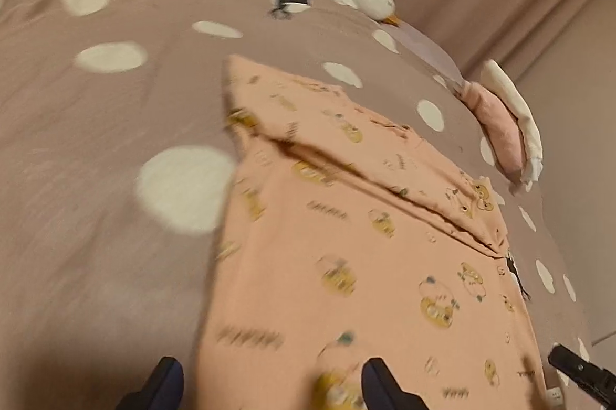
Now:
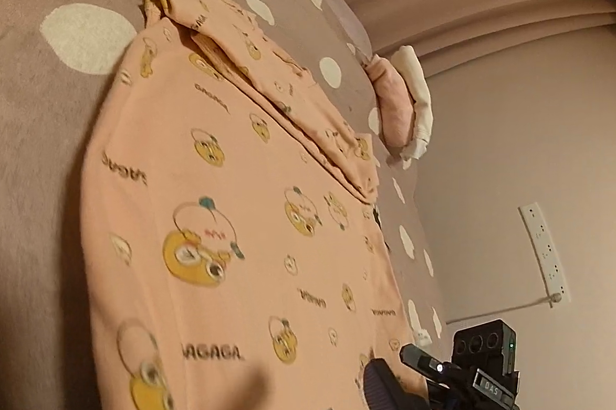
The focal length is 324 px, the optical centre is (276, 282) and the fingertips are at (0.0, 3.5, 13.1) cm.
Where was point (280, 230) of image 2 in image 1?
[419, 333]
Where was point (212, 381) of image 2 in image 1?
out of view
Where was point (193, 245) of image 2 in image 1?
[338, 387]
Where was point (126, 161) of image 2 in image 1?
[260, 328]
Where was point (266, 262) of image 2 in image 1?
[409, 376]
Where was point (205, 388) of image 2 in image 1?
out of view
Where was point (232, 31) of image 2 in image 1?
[325, 121]
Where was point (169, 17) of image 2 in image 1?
[259, 134]
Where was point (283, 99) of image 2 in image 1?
[398, 180]
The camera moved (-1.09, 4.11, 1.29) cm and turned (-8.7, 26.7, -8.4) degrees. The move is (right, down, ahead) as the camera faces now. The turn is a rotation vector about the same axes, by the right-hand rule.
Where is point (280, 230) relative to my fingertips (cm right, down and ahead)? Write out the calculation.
Match in image 1: (419, 333)
Lens distortion: too large to triangulate
Depth by eye ≈ 20.3 cm
Right of the camera = (x − centre x) × depth ÷ focal length = (280 − 276) × 20.3 ÷ 324 = 0.3 cm
Down from the camera = (y − centre y) × depth ÷ focal length = (230 − 282) × 20.3 ÷ 324 = -3.3 cm
From the fingertips = (right, down, depth) − fingertips = (0.3, -3.3, 20.3) − (0.0, 3.5, 13.1) = (0.3, -6.8, 7.2) cm
Would closing now pinch that exact spot? no
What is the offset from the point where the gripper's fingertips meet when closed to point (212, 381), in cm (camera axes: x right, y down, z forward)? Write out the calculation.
Match in image 1: out of view, so can't triangulate
Depth by eye ≈ 12.0 cm
Right of the camera ≈ -2.5 cm
Down from the camera ≈ 3.9 cm
From the fingertips = (right, down, depth) − fingertips = (-2.5, 3.9, 12.0) − (0.0, 3.5, 13.1) = (-2.5, 0.4, -1.1) cm
Would closing now pinch that exact spot? maybe
